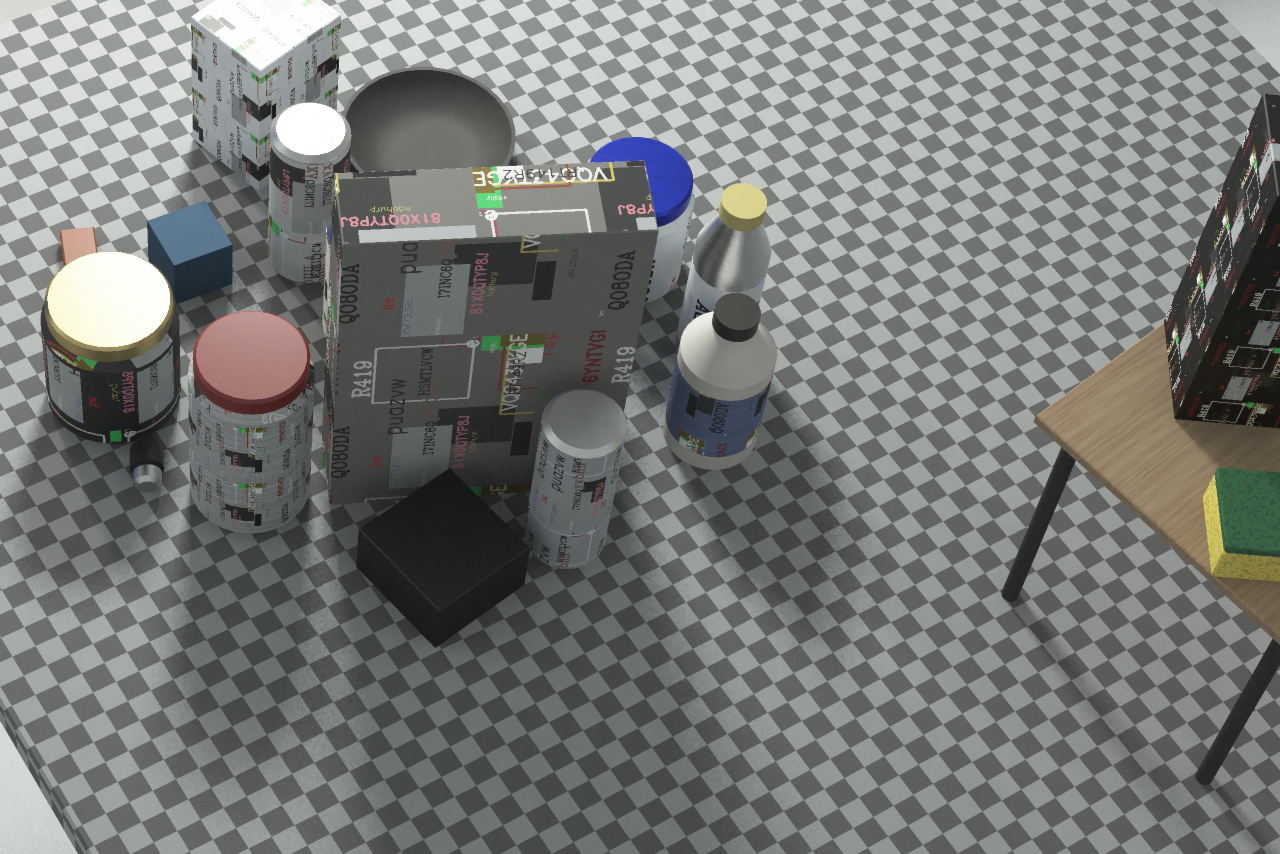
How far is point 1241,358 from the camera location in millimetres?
1680

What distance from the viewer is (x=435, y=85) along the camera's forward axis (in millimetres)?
2056

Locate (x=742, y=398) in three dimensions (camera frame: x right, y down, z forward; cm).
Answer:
(6.7, -1.8, 184.5)

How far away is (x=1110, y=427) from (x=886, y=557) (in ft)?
0.720

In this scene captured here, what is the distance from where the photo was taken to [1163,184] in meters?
2.106

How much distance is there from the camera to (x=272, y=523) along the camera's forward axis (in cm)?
182.6

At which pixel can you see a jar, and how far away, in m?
(250,421), 1.731 m

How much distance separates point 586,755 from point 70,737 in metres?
0.317

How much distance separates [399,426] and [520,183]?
0.659 feet

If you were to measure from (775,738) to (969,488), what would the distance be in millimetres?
245

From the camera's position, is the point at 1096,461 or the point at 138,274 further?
the point at 138,274

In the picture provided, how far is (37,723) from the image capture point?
1.738 meters

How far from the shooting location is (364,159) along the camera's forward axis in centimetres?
201.6

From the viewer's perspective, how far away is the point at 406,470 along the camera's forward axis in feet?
6.024

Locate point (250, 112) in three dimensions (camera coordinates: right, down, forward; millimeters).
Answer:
(-266, -215, 1942)

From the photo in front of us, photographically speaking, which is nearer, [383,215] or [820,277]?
[383,215]

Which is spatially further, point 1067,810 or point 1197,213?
point 1197,213

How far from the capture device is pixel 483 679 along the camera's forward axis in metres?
1.793
